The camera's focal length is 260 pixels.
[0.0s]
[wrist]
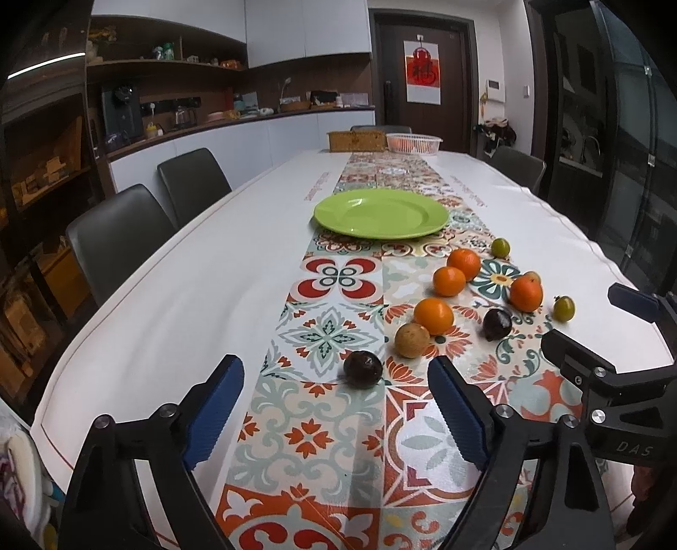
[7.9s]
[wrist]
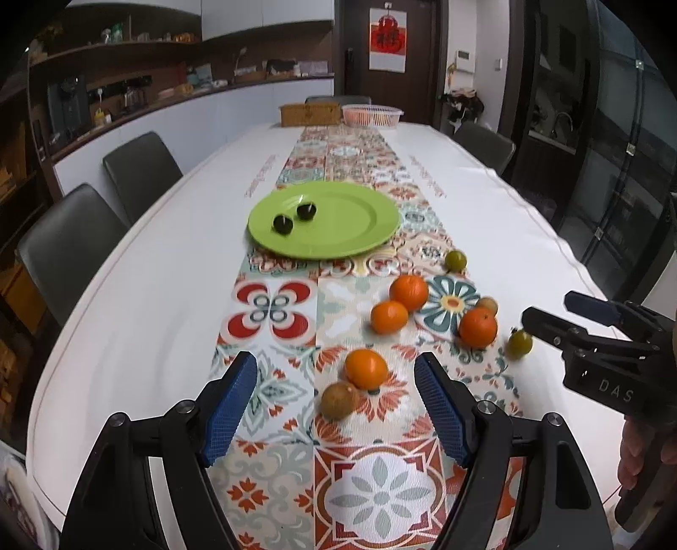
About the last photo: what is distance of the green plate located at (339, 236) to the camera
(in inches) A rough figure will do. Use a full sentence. The camera sees the green plate located at (339, 236) at a depth of 14 in.
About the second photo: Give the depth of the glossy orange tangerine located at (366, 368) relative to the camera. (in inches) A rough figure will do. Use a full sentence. The glossy orange tangerine located at (366, 368) lies at roughly 8 in from the camera.
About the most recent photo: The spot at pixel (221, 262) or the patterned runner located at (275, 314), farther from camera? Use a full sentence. Between the spot at pixel (221, 262) and the patterned runner located at (275, 314), the object deeper in the scene is the spot at pixel (221, 262).
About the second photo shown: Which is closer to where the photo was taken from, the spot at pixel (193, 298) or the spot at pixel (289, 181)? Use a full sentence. Of the spot at pixel (289, 181) and the spot at pixel (193, 298), the one nearer the lens is the spot at pixel (193, 298).
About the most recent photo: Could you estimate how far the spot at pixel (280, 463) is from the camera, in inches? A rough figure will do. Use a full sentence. The depth of the spot at pixel (280, 463) is 6 in.
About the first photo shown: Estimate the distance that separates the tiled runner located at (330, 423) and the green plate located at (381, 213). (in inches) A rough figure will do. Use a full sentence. The vector from the tiled runner located at (330, 423) to the green plate located at (381, 213) has a length of 14 in.
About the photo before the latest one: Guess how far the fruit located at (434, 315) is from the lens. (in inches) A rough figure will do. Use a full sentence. Along the camera's viewing axis, the fruit located at (434, 315) is 8 in out.
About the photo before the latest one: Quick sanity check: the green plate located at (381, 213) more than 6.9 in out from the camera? Yes.
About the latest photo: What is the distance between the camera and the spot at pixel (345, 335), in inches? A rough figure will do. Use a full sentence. The spot at pixel (345, 335) sits 10 in from the camera.
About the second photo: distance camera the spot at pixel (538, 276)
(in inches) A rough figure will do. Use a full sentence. The z-distance from the camera to the spot at pixel (538, 276) is 12 in.
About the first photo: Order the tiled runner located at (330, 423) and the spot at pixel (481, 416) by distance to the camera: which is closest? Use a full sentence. Between the tiled runner located at (330, 423) and the spot at pixel (481, 416), the lens is nearest to the spot at pixel (481, 416).
